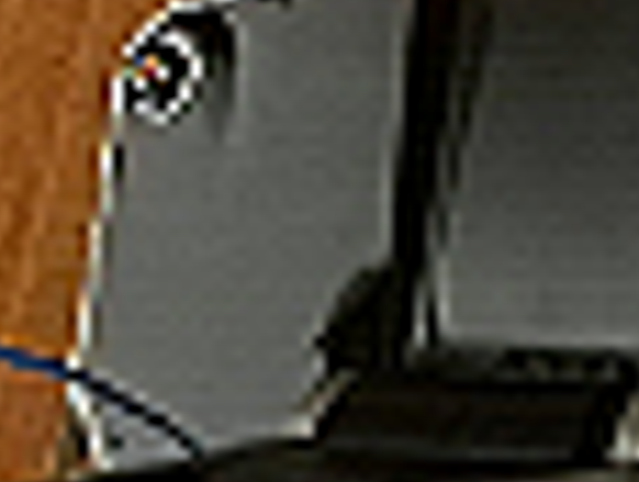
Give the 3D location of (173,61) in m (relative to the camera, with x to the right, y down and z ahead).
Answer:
(-0.085, -0.109, 0.645)

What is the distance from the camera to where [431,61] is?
0.551 m

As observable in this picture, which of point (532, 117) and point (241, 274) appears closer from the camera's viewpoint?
point (532, 117)

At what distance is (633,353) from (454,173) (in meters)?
0.148

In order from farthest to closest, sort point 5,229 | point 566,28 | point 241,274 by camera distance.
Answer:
point 5,229, point 241,274, point 566,28

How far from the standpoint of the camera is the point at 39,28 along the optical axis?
116.9 centimetres

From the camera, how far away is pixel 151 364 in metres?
0.647

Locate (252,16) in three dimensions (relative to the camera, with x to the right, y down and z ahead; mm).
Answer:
(-37, -131, 612)

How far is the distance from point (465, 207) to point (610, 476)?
9.17 inches

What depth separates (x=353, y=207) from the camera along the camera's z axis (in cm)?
55.0

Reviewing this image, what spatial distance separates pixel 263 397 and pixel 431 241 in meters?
0.132

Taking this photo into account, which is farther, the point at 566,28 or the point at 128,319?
the point at 128,319

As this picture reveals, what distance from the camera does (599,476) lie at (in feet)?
1.077

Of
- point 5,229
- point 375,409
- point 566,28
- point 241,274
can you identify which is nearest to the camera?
point 375,409

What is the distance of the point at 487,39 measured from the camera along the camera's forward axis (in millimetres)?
553

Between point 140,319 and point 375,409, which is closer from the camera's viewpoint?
point 375,409

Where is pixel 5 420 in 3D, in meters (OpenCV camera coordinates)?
(-0.323, 0.190, 1.163)

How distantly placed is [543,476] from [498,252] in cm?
21.1

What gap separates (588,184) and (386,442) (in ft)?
0.591

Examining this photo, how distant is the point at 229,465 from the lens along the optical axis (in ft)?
1.096

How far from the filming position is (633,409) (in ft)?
1.167

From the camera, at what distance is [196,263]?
62.2cm

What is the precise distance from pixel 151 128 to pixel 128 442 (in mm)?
190
